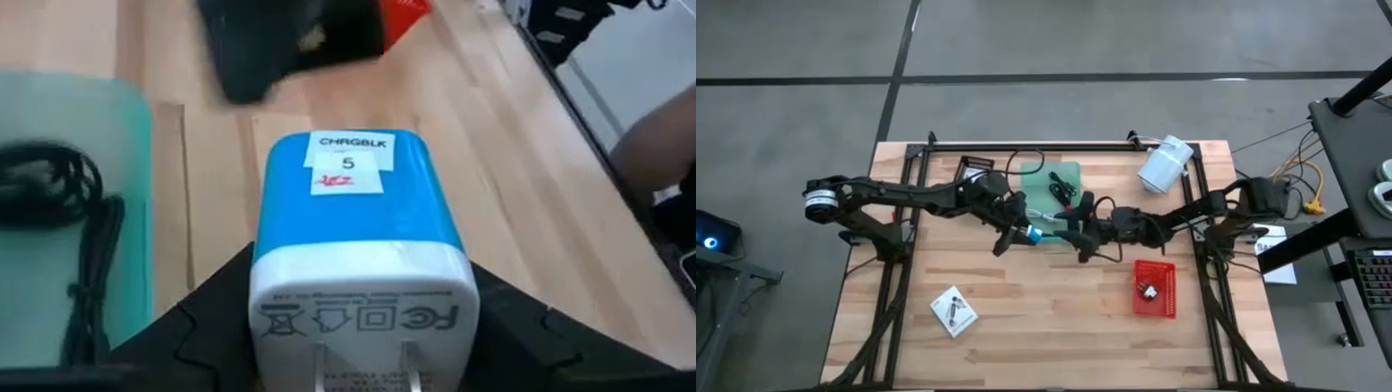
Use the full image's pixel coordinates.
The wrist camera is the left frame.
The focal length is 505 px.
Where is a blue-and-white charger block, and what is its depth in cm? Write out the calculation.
Position in the image: (367, 243)
Opposite edges: (249, 290), (478, 290)
Apparent span = 478 - 249 = 229 px
Actual span ≈ 3.3 cm
Depth = focal length * actual span / apparent span = 505 * 3.3 / 229 = 7.3 cm
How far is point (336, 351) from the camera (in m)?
0.08
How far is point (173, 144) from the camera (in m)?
0.37
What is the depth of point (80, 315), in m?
0.26
